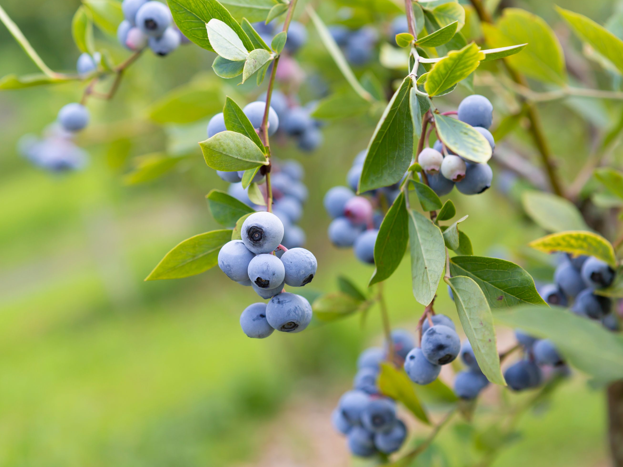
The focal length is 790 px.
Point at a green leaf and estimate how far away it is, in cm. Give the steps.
Location: (389, 144)
Edges: (375, 188), (409, 77)
Apparent size = sqrt((409 - 375)**2 + (188 - 77)**2) = 116 px
Real size ~ 3.8 cm
Depth = focal length * real size / apparent size = 790 * 3.8 / 116 = 25.9 cm
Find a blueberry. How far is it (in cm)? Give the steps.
Location: (289, 312)
Edges: (266, 308), (311, 316)
Apparent size = sqrt((311 - 266)**2 + (316 - 308)**2) = 46 px
Real size ~ 1.5 cm
Depth = focal length * real size / apparent size = 790 * 1.5 / 46 = 25.8 cm
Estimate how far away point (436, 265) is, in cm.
25.2
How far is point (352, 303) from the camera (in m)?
0.346
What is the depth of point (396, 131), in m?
0.255
